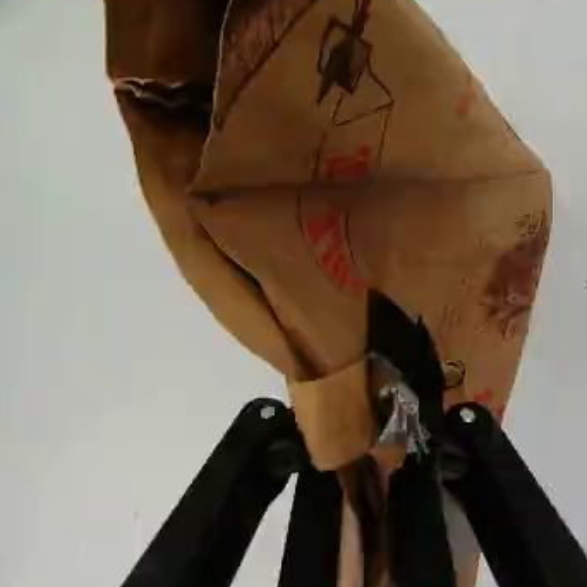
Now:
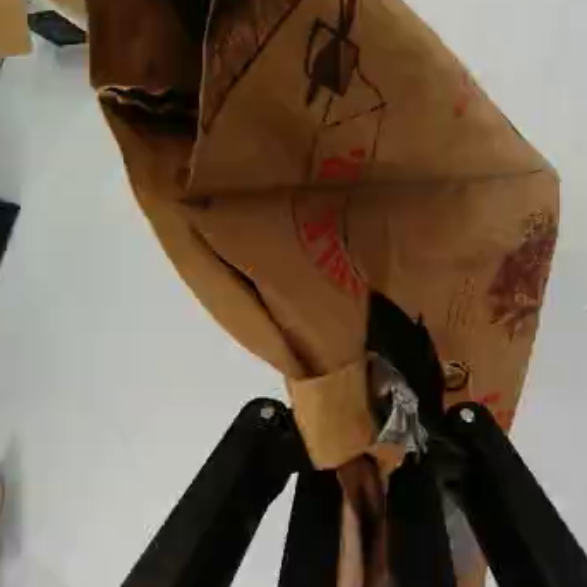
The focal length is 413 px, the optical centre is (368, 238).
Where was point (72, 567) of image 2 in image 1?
[16, 581]
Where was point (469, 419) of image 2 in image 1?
on the gripper
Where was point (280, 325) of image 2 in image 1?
moved
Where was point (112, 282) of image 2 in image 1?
[25, 264]
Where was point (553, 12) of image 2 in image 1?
out of view
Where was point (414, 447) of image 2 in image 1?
on the gripper
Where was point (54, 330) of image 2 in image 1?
out of view
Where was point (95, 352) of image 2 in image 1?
[14, 346]
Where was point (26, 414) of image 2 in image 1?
out of view
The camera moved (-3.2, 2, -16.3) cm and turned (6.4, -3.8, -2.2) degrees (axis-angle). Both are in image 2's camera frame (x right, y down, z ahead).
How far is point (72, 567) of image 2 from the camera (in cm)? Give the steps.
Match in image 1: (16, 581)
Lens distortion: too large to triangulate
Depth by eye ≈ 108.7 cm
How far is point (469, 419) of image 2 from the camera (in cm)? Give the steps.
Match in image 1: it moves with the camera, so can't triangulate
Depth by eye ≈ 12.6 cm
